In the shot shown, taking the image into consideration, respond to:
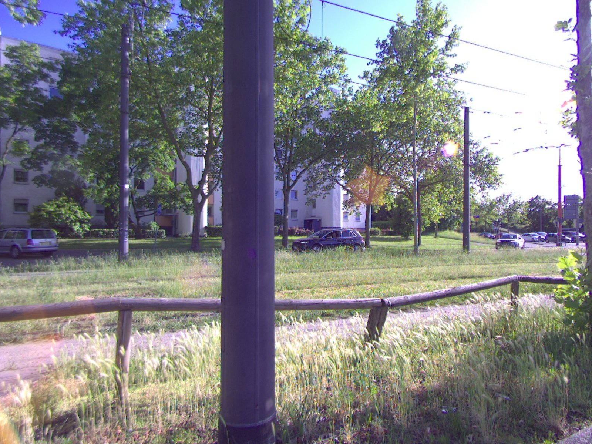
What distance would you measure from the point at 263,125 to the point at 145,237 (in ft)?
102

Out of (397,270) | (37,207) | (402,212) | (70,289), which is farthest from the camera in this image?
(402,212)

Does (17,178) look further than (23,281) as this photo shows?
Yes

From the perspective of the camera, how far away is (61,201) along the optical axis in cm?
3394

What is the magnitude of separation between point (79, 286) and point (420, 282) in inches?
313

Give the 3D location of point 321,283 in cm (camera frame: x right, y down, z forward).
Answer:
(63, 145, 885)

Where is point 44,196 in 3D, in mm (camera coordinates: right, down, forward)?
(-24958, -2427, 36579)

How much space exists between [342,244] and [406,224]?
1265 inches

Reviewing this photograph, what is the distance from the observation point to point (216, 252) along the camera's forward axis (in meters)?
2.09

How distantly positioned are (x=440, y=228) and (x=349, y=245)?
170 ft

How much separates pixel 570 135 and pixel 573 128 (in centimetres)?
12

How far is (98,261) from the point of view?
33.6ft

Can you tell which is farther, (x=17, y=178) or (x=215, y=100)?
(x=17, y=178)

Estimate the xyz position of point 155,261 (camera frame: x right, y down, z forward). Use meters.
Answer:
(-5.03, 1.36, 13.12)

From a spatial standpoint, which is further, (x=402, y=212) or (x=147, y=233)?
(x=402, y=212)

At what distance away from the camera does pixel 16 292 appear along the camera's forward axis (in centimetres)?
698

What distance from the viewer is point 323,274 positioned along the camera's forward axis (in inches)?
384

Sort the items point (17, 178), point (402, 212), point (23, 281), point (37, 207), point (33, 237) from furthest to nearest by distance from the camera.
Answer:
point (402, 212), point (17, 178), point (37, 207), point (33, 237), point (23, 281)

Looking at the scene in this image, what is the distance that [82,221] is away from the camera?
1364 inches

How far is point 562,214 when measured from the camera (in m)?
48.8

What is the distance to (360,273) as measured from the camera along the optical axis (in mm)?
9943

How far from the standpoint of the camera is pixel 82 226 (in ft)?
113

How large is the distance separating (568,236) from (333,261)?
2379 inches
